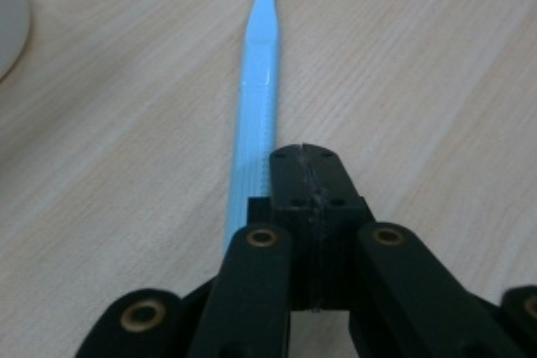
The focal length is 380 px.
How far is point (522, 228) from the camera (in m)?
0.109
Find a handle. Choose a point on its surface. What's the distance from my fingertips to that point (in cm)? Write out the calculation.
Where the fingertips would meet: pixel (305, 171), depth ≈ 11.2 cm
Handle: pixel (256, 105), depth ≈ 12.1 cm
Ahead = object depth − fingertip depth = 12.1 − 11.2 = 0.9 cm
Right of the fingertips ≈ -1.5 cm
Down from the fingertips ≈ -2.1 cm
Distance = √(ahead² + right² + down²) = √(0.9² + (-1.5)² + (-2.1)²) = 2.7 cm
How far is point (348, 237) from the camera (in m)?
0.075
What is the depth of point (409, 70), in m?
0.132
